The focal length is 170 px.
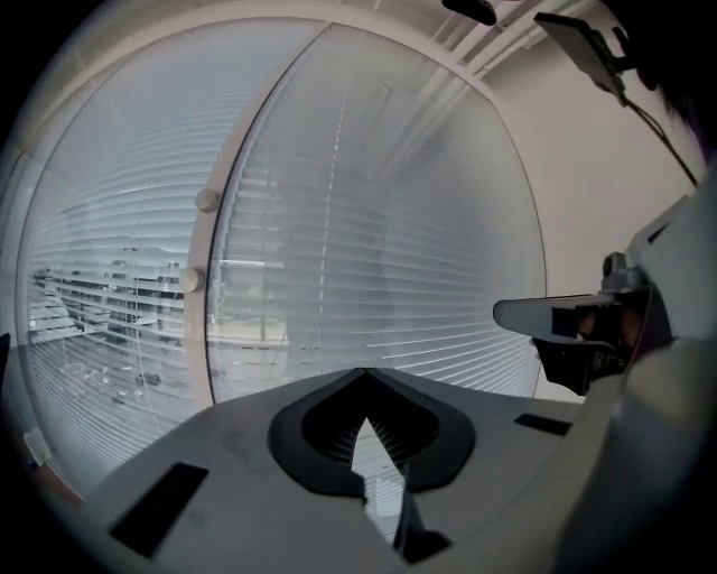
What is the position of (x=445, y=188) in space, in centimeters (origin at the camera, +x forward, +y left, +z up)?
(32.7, -19.1, 22.0)

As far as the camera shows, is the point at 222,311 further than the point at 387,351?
No

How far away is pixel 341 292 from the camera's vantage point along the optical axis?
0.813ft

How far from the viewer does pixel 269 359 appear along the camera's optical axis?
0.691 ft

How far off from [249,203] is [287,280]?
12.9 centimetres

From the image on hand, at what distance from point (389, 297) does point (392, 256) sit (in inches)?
2.74

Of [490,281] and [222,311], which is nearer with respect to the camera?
[222,311]

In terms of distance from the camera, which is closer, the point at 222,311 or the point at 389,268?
the point at 222,311

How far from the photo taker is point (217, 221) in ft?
0.589

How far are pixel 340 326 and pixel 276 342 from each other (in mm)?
94

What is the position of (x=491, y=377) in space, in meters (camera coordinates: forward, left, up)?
(0.378, -0.375, -0.261)

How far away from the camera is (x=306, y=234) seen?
0.765 ft

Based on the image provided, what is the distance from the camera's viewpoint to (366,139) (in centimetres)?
26.8

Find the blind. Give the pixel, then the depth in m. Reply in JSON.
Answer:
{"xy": [369, 258], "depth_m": 0.263}

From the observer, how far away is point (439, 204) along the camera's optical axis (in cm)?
31.8

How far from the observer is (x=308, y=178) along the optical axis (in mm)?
234

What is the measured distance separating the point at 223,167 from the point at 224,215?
75 mm

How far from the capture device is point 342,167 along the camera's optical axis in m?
0.252
